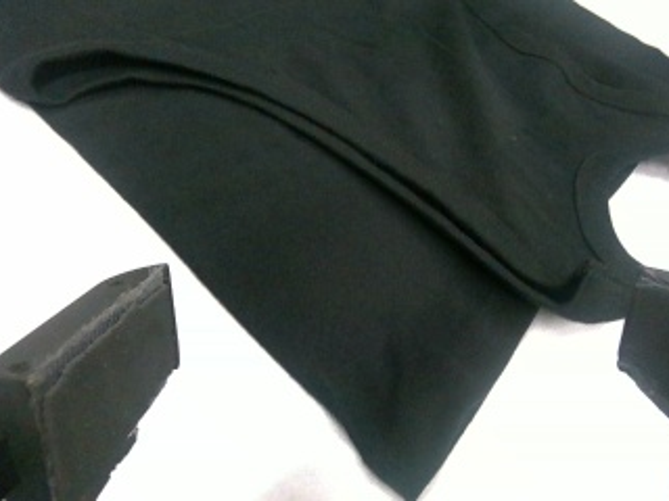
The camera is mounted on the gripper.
Check which of the surface at (653, 59) and the surface at (143, 159) is farther from the camera. Use a full sentence. Answer: Between the surface at (653, 59) and the surface at (143, 159), the one lying at greater depth is the surface at (653, 59).
how far apart the surface at (584, 103) and the surface at (120, 186)
Reply in plain English. Answer: Straight-line distance, the surface at (584, 103) to the surface at (120, 186): 10 inches.
From the surface at (199, 138), how far is the surface at (143, 159)? Use a full sentence. Answer: The segment joining the surface at (199, 138) and the surface at (143, 159) has a length of 1 inch.
What is the distance between the camera and the surface at (199, 138)? Use a full sentence. Answer: The z-distance from the camera to the surface at (199, 138) is 8 inches.
Please estimate how far the surface at (452, 341) lies from the surface at (653, 59). Use a full sentence. Answer: The actual distance between the surface at (452, 341) and the surface at (653, 59) is close to 12 inches.
Tell me the distance from the viewpoint to the surface at (120, 186). Use a full sentence. Answer: The camera sees the surface at (120, 186) at a depth of 7 inches.
camera to the surface at (452, 341) longer than camera to the surface at (283, 161)? (Y/N) Answer: N
Quick one: depth of the surface at (584, 103)? Use a full sentence. Answer: The scene depth at the surface at (584, 103) is 10 inches.
